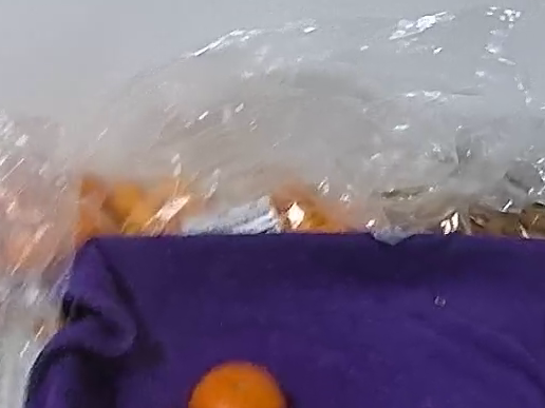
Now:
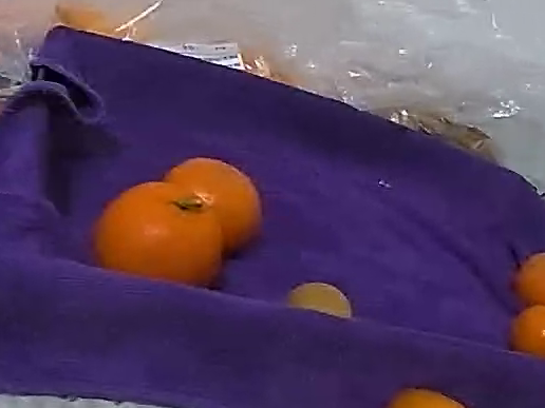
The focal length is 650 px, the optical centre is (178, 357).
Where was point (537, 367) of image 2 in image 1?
out of view
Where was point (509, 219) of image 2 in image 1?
out of view
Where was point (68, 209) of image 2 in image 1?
out of view
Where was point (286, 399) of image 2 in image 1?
out of view
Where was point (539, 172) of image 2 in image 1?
out of view
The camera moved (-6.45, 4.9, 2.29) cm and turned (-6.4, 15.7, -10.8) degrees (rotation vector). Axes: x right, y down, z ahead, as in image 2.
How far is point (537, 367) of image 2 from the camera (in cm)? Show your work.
Same point in image 1: out of view, so can't triangulate
Estimated depth ≈ 21.8 cm
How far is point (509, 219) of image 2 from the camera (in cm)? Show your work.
Same point in image 1: out of view, so can't triangulate
Estimated depth ≈ 37.9 cm
